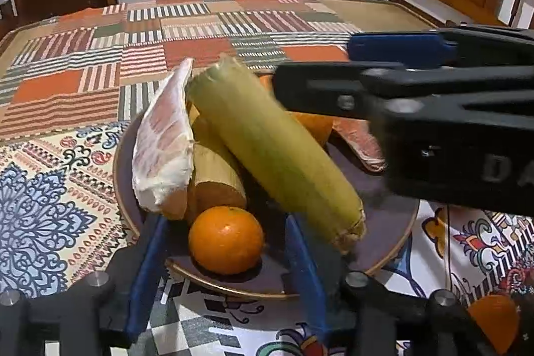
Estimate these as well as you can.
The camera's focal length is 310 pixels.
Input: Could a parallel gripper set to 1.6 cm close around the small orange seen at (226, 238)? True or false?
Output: false
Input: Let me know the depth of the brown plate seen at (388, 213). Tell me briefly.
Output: It's about 15.9 cm away.
